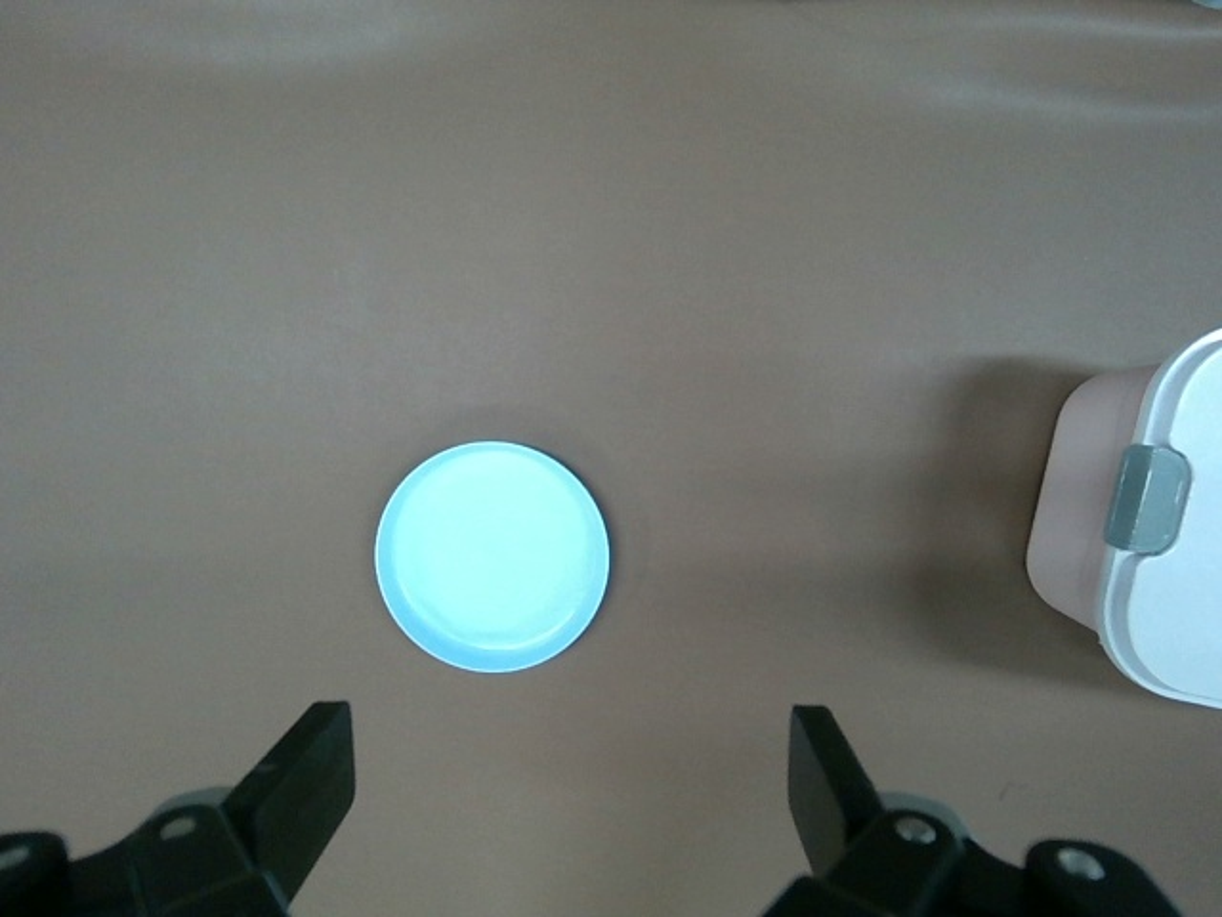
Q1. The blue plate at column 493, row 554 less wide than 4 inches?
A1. No.

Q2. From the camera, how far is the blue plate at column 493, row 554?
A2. The camera is 60.1 centimetres from the blue plate at column 493, row 554.

